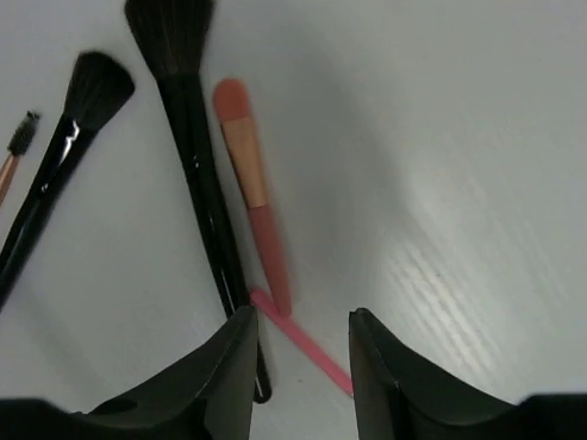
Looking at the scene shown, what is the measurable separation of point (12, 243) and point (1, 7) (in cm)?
10.5

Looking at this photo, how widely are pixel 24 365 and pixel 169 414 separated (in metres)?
0.21

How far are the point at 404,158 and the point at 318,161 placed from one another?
3.7 cm

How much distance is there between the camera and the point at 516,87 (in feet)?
0.63

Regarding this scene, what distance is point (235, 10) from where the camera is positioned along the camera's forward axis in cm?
20.4

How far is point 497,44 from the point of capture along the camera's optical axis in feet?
0.63

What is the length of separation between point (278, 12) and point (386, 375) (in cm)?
16.5

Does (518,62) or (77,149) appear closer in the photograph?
(518,62)

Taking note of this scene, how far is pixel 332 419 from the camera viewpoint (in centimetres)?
22.0

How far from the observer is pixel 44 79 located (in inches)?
8.58

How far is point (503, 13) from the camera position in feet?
0.63

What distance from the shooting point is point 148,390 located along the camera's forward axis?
0.08 metres

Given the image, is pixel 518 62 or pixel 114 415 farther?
pixel 518 62

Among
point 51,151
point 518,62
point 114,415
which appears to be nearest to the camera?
point 114,415

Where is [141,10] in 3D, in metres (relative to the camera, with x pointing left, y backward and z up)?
(0.063, -0.201, 0.087)

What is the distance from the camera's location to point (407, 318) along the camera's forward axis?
0.687ft

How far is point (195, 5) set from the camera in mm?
199

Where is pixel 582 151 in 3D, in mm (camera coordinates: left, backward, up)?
(-121, -192, 29)

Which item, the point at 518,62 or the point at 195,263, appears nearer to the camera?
the point at 518,62

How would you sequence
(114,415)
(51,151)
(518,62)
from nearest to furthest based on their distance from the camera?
(114,415)
(518,62)
(51,151)

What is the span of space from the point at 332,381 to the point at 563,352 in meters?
0.11

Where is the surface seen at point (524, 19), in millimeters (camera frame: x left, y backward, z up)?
(-94, -190, 81)
